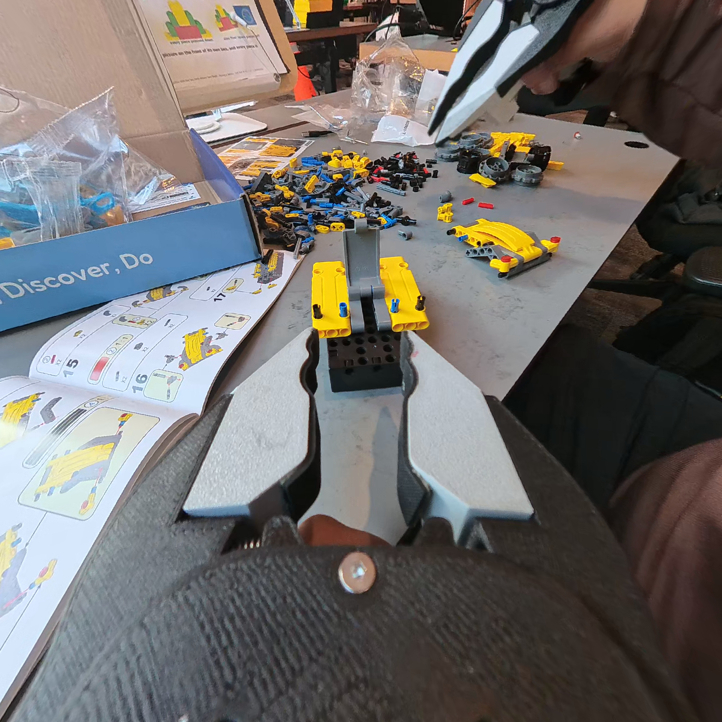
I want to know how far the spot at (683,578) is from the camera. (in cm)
14.8 centimeters
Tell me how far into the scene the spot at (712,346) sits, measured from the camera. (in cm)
59.7 centimeters
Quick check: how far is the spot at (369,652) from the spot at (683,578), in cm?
20.0 centimeters
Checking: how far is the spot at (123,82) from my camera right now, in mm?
340 millimeters
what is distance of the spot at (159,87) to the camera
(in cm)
35.3 centimeters
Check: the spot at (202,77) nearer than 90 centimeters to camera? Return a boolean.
true
